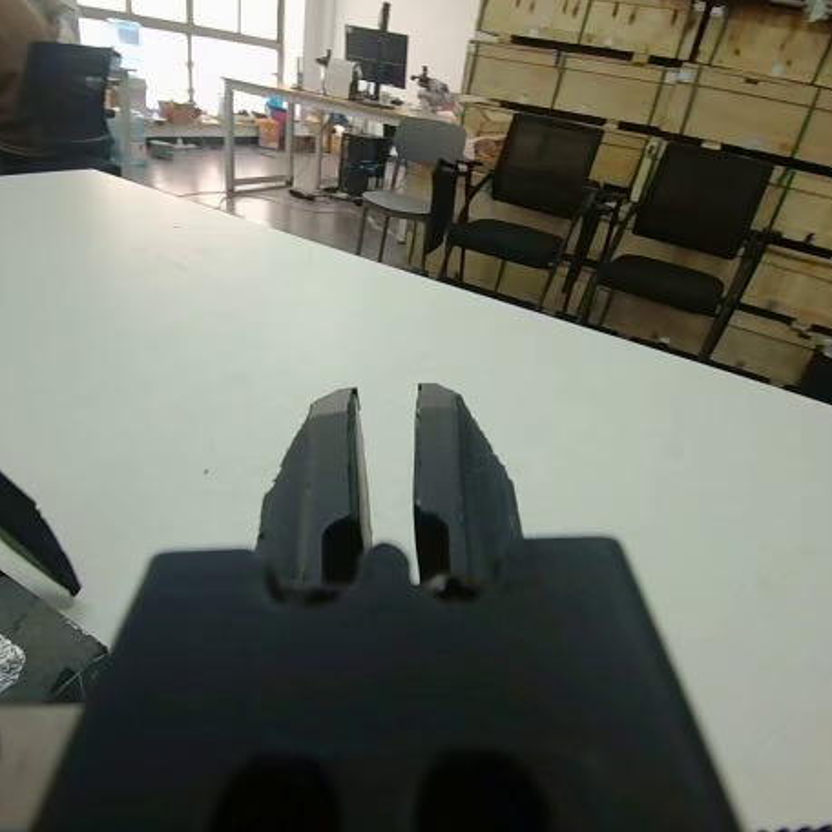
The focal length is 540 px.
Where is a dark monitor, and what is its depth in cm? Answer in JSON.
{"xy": [364, 42], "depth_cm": 413.1}
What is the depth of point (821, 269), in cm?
235.4
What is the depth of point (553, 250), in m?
2.414
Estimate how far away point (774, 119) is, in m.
2.346
